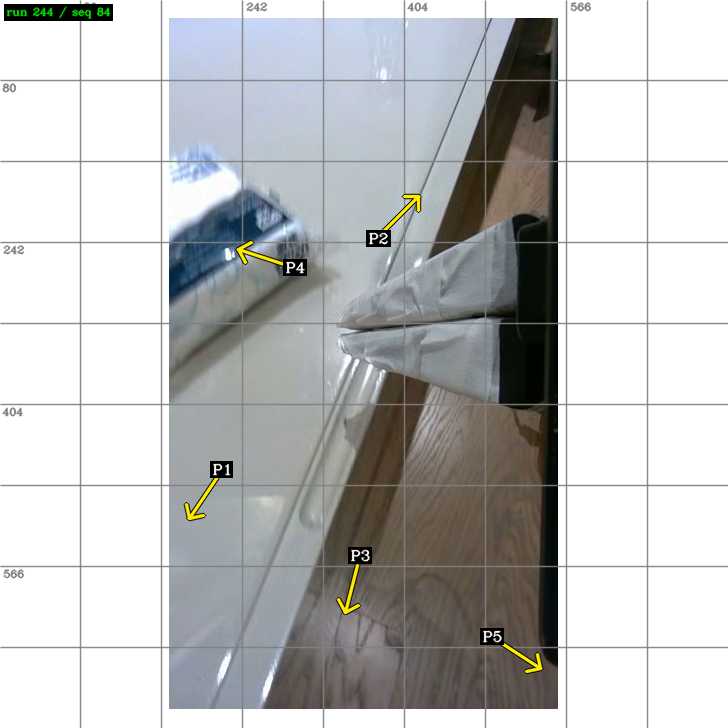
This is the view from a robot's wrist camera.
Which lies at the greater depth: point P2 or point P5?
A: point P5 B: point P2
A: point P5
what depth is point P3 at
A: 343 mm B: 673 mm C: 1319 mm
B: 673 mm
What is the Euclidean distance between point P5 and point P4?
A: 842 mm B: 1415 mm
A: 842 mm
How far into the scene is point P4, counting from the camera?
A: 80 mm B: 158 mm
B: 158 mm
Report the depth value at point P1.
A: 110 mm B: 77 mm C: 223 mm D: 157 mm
D: 157 mm
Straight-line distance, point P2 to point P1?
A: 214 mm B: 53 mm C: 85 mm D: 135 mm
A: 214 mm
